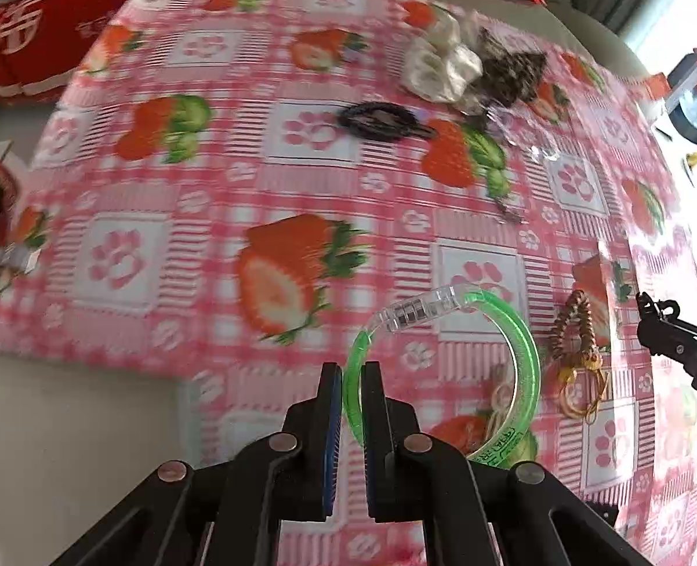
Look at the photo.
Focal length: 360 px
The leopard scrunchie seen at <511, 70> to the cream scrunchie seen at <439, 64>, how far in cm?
8.1 centimetres
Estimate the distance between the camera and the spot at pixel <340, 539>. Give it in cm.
17.3 centimetres
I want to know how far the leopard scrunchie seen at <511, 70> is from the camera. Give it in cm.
28.4 centimetres
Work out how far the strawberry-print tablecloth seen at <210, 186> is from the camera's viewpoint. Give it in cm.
23.6 centimetres
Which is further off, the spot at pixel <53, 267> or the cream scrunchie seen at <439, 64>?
The cream scrunchie seen at <439, 64>
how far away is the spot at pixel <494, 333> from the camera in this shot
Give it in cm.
22.8 centimetres
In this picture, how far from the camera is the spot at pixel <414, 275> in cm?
23.4 centimetres
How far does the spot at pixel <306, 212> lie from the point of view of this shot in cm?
23.9 centimetres
